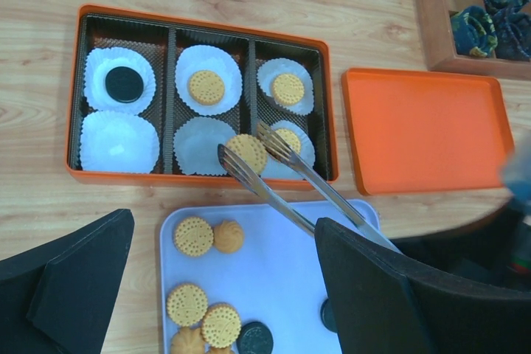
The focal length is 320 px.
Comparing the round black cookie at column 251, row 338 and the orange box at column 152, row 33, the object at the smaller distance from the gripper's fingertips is the round black cookie.
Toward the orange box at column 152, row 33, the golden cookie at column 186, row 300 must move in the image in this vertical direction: up.
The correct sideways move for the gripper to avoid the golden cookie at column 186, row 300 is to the right.
